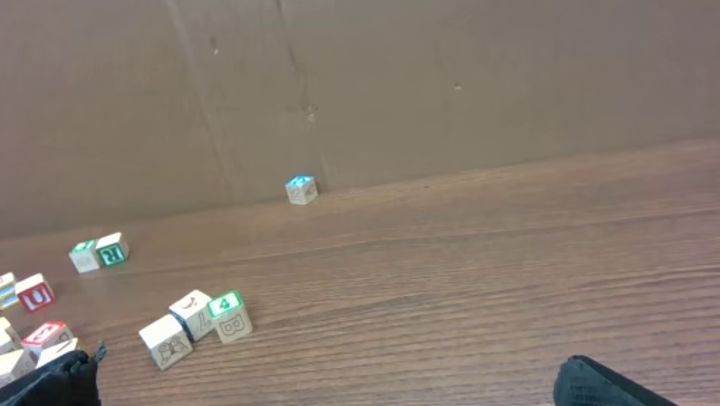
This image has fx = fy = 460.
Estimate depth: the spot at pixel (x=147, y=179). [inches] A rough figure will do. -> ~27 in
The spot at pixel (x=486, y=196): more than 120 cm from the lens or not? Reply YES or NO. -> NO
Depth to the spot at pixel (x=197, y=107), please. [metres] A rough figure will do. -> ~0.63 m
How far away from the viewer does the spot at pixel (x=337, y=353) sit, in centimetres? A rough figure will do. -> ~36 cm
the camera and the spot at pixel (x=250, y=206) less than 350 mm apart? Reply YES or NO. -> NO
